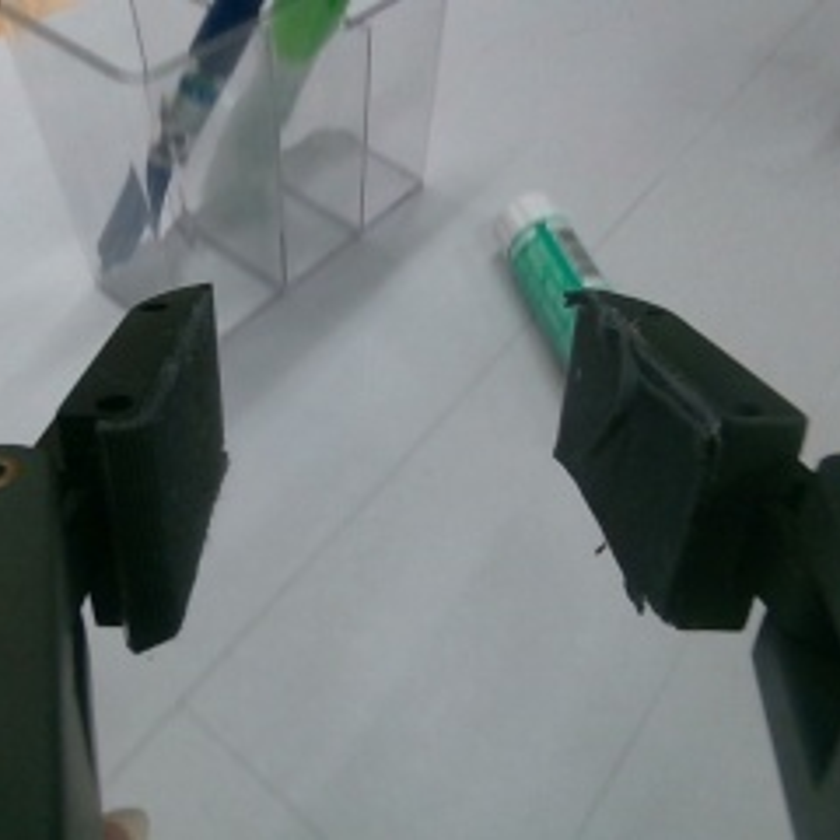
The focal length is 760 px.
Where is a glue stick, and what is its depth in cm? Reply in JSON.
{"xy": [547, 253], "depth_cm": 25.1}
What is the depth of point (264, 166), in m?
0.223
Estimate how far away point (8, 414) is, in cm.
24.2
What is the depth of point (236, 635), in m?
0.201
